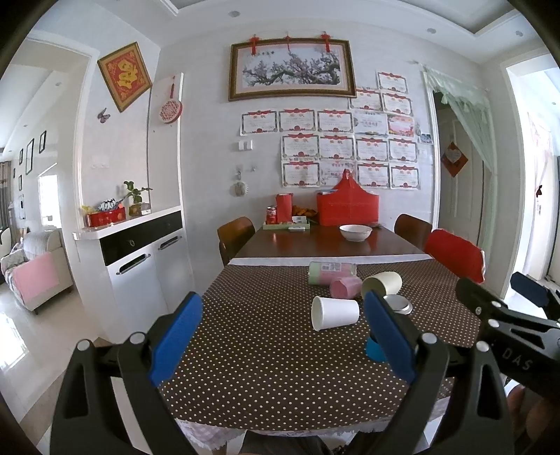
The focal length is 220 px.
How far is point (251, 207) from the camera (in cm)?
160.3
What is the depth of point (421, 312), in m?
0.42
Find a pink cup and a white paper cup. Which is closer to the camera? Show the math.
Pink cup: pixel (349, 286), depth ≈ 49.3 cm
White paper cup: pixel (329, 313), depth ≈ 39.1 cm
Compare the depths: 39.1 < 49.3
Closer to the camera: white paper cup
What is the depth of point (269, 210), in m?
1.42
